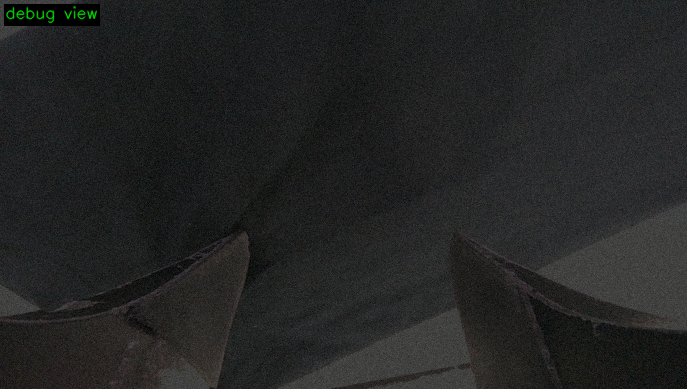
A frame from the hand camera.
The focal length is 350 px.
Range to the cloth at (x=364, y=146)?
Roughly 14.0 cm
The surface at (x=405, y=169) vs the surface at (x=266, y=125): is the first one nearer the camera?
Nope
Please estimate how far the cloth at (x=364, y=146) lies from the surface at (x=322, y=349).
Roughly 13.5 cm
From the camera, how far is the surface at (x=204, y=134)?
Roughly 12.3 cm
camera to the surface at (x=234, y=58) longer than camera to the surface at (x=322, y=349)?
Nope
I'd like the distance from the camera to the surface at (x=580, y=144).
Roughly 17.5 cm
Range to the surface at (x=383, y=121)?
Roughly 13.7 cm
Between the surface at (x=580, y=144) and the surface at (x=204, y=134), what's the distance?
Roughly 17.6 cm
